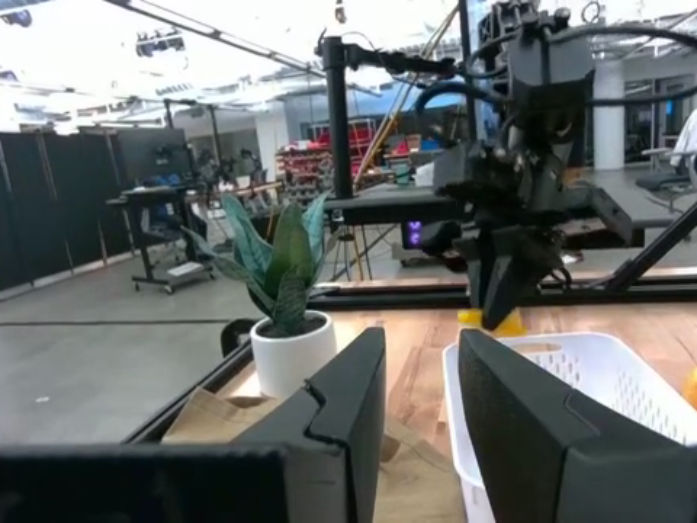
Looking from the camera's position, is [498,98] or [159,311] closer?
[498,98]

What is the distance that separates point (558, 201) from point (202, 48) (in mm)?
5029

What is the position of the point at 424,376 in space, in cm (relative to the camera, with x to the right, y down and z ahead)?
(9.0, 13.5, 54.4)

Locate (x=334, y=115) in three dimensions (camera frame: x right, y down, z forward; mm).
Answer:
(-31, -349, 1133)

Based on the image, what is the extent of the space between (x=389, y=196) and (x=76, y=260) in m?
4.257

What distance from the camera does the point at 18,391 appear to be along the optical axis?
2486 millimetres

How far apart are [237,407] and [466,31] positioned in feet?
3.537

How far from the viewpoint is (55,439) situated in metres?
1.983

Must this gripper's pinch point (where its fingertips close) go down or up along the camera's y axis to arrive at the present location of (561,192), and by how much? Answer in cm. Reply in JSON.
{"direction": "up", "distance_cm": 7.1}

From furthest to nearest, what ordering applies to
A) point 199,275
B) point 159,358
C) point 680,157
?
point 199,275, point 680,157, point 159,358

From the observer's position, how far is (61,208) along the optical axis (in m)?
4.373

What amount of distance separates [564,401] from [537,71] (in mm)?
321

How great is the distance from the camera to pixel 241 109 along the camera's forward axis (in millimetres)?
4786

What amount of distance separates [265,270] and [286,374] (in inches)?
4.62

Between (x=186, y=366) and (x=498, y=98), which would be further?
(x=186, y=366)

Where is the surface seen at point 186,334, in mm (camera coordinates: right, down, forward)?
(-988, 451, 2948)

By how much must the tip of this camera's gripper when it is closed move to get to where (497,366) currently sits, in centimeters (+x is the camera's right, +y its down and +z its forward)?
(0.9, -0.2, -2.7)

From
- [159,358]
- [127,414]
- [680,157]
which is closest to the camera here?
[127,414]

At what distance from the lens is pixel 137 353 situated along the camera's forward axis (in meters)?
2.764

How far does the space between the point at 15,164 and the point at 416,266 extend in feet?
11.257

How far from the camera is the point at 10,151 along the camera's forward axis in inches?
159.55

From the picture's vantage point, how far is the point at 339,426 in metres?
0.062

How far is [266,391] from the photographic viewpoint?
531 millimetres

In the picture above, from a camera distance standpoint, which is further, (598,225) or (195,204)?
(195,204)

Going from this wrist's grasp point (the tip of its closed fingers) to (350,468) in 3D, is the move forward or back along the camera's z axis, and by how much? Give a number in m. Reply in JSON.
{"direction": "back", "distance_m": 0.048}

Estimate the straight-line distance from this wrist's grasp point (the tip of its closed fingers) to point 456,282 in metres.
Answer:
0.729

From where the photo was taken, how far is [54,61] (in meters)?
4.608
